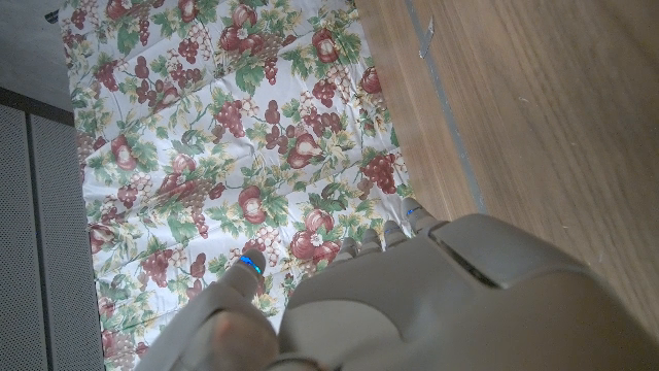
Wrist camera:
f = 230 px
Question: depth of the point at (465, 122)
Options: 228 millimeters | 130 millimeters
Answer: 228 millimeters

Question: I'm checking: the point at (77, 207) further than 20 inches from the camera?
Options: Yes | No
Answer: Yes

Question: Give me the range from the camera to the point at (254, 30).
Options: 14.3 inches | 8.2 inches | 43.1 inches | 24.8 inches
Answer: 24.8 inches

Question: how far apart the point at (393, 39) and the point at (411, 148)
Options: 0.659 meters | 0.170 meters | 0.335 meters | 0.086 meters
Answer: 0.170 meters

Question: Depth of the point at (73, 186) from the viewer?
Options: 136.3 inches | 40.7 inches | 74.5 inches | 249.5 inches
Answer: 40.7 inches

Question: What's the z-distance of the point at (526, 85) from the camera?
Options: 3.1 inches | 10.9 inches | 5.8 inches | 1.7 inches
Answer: 5.8 inches

